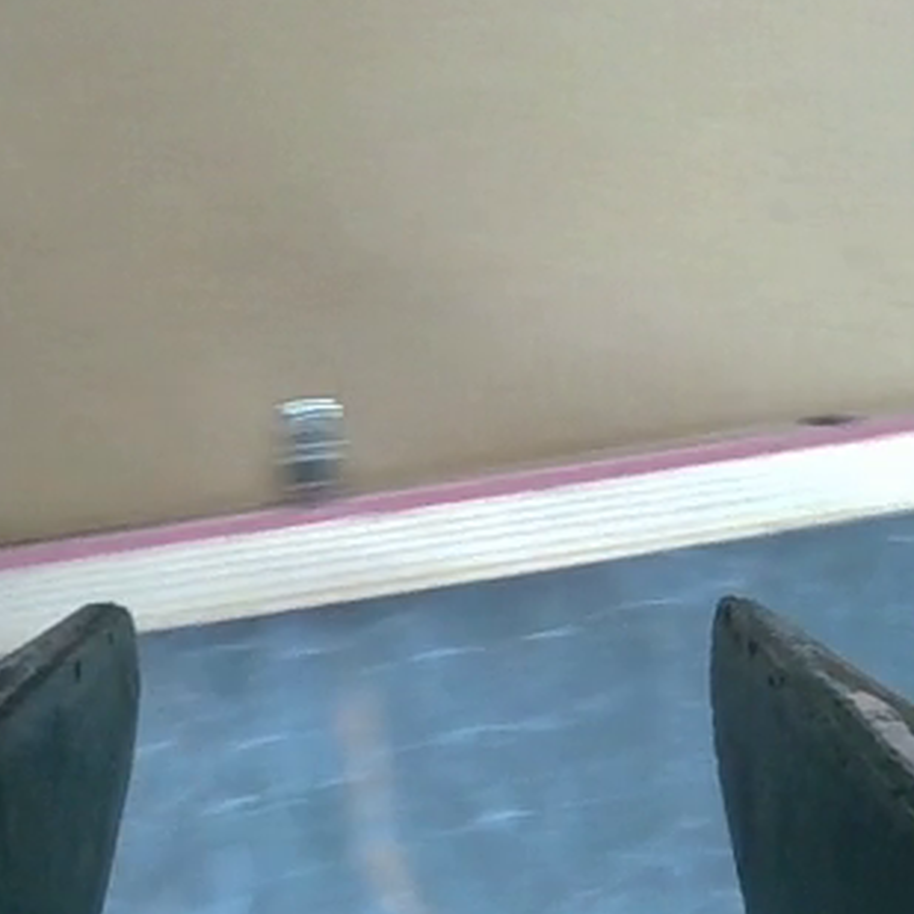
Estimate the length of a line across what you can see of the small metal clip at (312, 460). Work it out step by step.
Physical size ≈ 1.9 cm
Endpoints: (312, 400), (312, 504)
Size in pixels = 504 - 400 = 104 px
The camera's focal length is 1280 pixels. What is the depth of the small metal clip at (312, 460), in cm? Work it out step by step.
Distance from the camera = focal length * physical size / size in pixels = 1280 * 1.9 / 104 = 23.4 cm
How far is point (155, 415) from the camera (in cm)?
22.7
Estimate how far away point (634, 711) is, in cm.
26.1
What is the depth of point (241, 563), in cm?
22.9
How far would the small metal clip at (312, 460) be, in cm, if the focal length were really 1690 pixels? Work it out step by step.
Distance from the camera = focal length * physical size / size in pixels = 1690 * 1.9 / 104 = 30.9 cm
